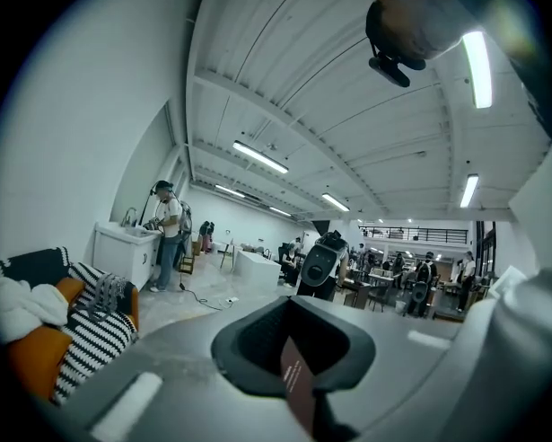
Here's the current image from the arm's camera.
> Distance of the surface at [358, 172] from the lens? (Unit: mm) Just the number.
2372
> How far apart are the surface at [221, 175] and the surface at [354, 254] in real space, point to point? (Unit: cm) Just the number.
504.8
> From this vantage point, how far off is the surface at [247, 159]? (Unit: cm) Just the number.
313.7
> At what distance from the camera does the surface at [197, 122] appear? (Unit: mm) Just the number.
2102
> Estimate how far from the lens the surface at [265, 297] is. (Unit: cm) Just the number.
228.9
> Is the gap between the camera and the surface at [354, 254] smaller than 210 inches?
yep
